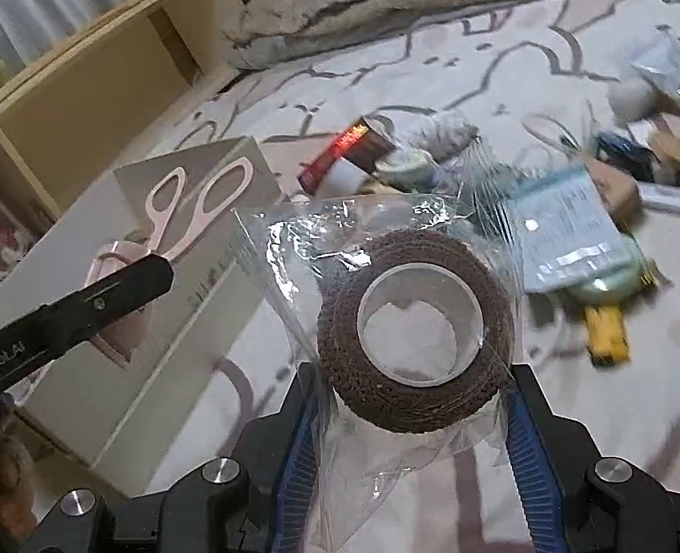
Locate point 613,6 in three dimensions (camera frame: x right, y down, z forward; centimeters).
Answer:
(36.0, -36.9, 52.4)

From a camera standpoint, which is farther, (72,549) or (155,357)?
(155,357)

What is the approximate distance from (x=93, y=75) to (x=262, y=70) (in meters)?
0.434

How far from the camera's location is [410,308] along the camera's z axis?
10.8cm

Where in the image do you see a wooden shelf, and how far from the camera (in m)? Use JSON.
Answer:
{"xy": [91, 84], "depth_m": 1.037}

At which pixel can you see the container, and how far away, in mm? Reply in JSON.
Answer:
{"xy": [187, 276], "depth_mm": 378}

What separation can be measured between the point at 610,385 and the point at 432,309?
165 mm

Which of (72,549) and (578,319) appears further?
(578,319)

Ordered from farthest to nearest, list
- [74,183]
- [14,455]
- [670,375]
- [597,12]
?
1. [74,183]
2. [597,12]
3. [670,375]
4. [14,455]

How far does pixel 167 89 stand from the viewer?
1.226m

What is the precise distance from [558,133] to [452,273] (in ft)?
1.135

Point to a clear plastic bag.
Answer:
[416,332]

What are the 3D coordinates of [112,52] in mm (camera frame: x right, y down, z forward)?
(-601, -550, 1075)

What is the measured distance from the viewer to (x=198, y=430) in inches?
13.76

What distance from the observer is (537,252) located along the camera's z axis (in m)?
0.276

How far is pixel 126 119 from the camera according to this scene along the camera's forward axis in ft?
3.696

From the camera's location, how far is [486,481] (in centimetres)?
21.7

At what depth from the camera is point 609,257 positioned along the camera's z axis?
0.243m

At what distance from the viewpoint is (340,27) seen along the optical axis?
35.14 inches

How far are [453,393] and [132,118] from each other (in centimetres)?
125.2
